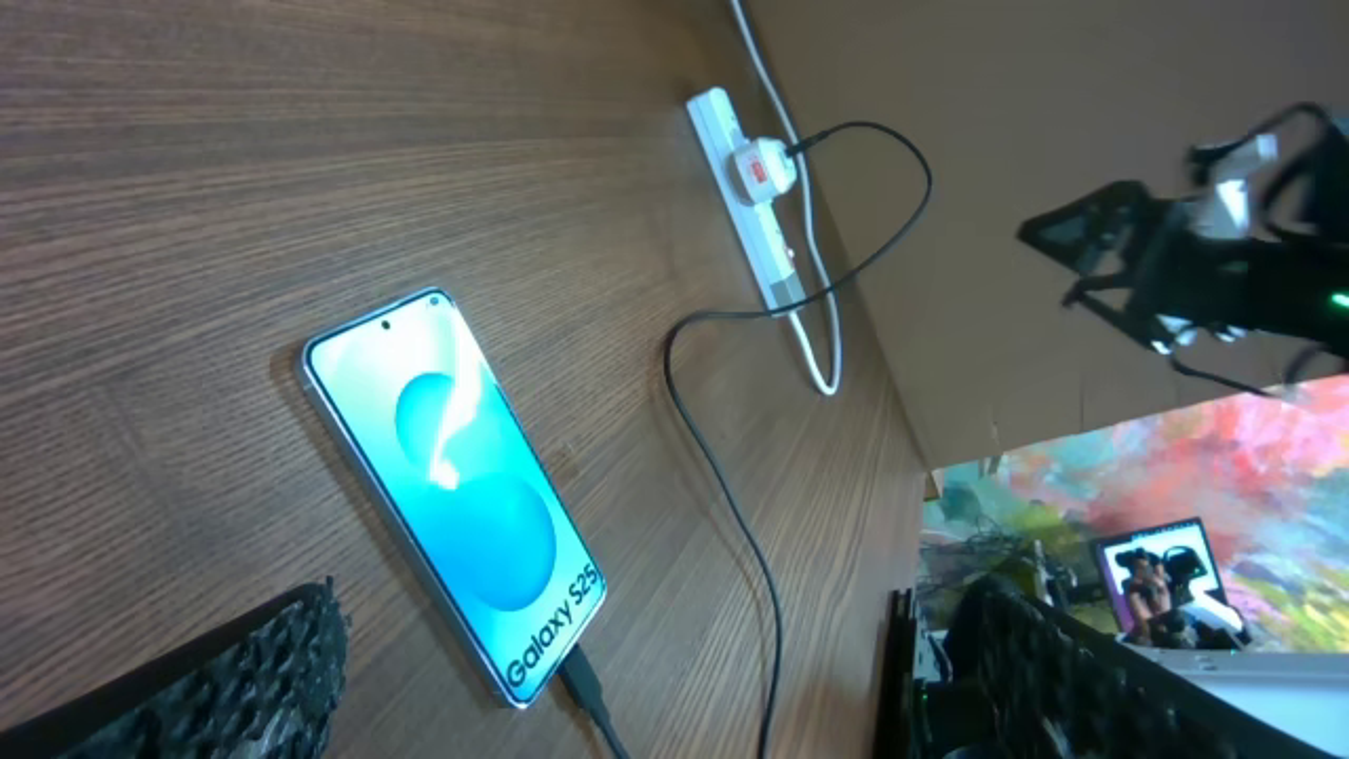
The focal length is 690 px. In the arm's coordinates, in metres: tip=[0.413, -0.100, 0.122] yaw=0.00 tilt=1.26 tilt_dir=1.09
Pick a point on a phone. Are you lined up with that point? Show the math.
Phone: pixel (395, 372)
Going straight down, the gripper lands at: (193, 693)
Error right in the picture ≈ 0.025 m
Error up in the picture ≈ 0.103 m
Picture right, in the arm's axes = (cos(yaw), sin(yaw)) = (cos(0.00), sin(0.00)) = (1.000, 0.000)
Picture up, in the arm's axes = (-sin(yaw), cos(yaw)) = (0.000, 1.000)
Move = error right × picture right + error up × picture up = 0.025 × (1.000, 0.000) + 0.103 × (0.000, 1.000) = (0.025, 0.103) m
Target = tip + move = (0.413, -0.100) + (0.025, 0.103) = (0.438, 0.003) m
Length of the move = √(0.025² + 0.103²) = 0.106 m
Lined up (within 0.02 m)? 0.106 ≥ 0.02, so no
